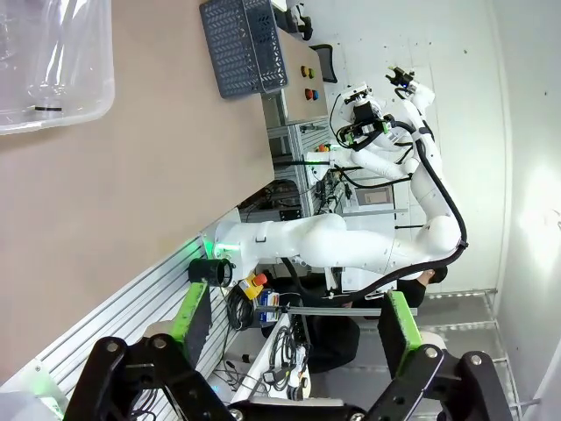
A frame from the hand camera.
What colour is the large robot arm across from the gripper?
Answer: The large robot arm is white.
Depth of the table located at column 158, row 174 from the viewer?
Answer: 58.8 cm.
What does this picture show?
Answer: It shows a sideways view of a workspace with a brown tabletop, a clear plastic bin, a dark basket and white robot arms, with black and green gripper fingers at the edge.
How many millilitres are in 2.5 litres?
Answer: 2,500 millilitres
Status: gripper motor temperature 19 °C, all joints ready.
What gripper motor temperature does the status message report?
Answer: The status message reports a gripper motor temperature of 19 °C.
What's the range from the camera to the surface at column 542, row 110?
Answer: I'd say 226.0 cm.
